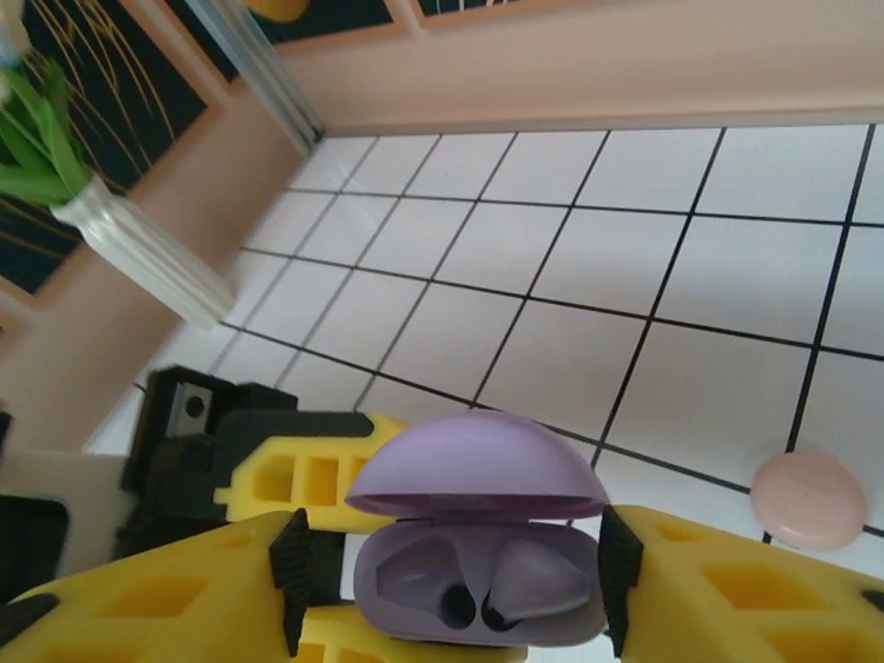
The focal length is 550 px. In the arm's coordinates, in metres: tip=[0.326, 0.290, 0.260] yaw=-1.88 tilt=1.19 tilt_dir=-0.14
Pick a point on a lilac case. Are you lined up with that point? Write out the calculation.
Lilac case: pixel (471, 475)
Spot straight below the gripper: (475, 555)
Gap right in the image ≈ 0.006 m
Gap up in the image ≈ 0.007 m
Image right, in the arm's axes = (cos(yaw), sin(yaw)) = (cos(-1.88), sin(-1.88)) = (-0.304, -0.953)
Image up, in the arm's axes = (-sin(yaw), cos(yaw)) = (0.953, -0.304)
Move = gap right × image right + gap up × image up = 0.006 × (-0.304, -0.953) + 0.007 × (0.953, -0.304) = (0.005, -0.008) m
Target = tip + move = (0.326, 0.290) + (0.005, -0.008) = (0.331, 0.282) m
Distance to move = √(0.005² + (-0.008)²) = 0.009 m
Lined up (within 0.02 m)? 0.009 < 0.02, so yes
